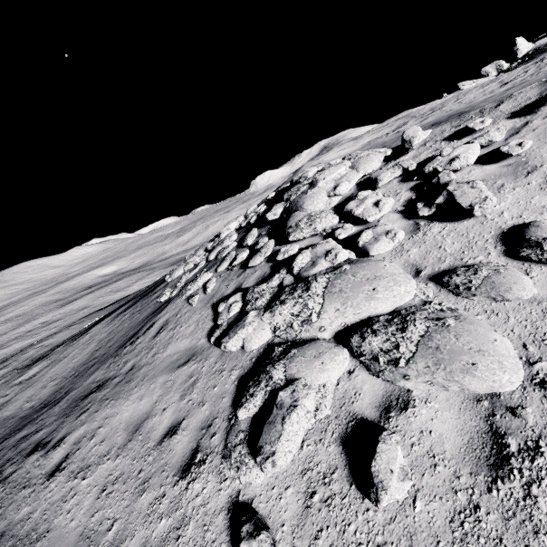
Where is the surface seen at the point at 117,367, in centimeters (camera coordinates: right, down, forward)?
(-520, 312, 952)

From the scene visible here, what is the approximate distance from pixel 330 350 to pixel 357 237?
3.25 m

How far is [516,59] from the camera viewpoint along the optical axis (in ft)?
155

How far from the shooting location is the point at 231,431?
4554 mm

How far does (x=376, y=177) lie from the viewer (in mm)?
8230

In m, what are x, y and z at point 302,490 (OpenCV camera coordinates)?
(0.35, 2.61, 3.45)

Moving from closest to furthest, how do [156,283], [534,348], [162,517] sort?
[534,348] → [162,517] → [156,283]

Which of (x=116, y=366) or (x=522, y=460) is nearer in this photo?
(x=522, y=460)

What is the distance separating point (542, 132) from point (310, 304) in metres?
6.32

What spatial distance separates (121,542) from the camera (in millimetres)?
4137

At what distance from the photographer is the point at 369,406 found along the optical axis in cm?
379

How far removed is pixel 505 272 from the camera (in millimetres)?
4094

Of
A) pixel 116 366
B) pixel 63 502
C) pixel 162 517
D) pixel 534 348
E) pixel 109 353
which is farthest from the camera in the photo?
pixel 109 353

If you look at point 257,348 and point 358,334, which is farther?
point 257,348

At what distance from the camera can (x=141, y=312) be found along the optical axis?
14.4m

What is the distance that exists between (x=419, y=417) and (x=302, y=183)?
9.62 metres

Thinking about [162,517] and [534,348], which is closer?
[534,348]

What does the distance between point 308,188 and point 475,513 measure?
883 centimetres

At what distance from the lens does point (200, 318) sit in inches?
342

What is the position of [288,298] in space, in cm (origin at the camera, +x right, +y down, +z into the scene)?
(30, 51, 590)

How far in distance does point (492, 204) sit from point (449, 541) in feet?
16.1

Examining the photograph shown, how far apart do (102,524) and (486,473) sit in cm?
554

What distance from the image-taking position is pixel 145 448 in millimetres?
5448
